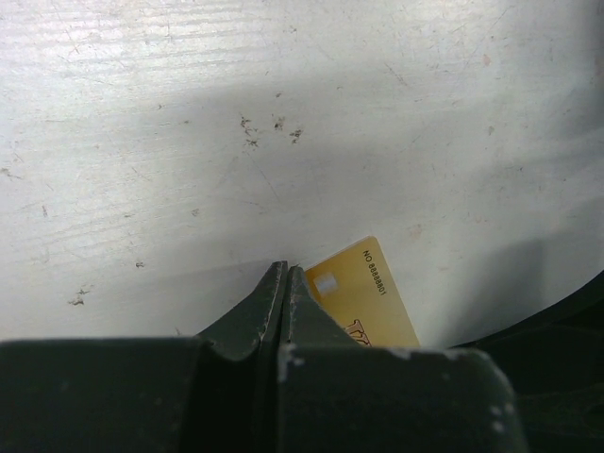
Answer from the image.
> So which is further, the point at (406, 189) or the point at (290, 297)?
The point at (406, 189).
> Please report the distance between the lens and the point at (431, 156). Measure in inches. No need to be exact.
6 inches.
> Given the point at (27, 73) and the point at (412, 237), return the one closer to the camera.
The point at (27, 73).
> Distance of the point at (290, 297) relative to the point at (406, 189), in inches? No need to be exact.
3 inches.
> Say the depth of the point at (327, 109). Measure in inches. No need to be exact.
5 inches.
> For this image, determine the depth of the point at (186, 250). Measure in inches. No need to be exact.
6 inches.
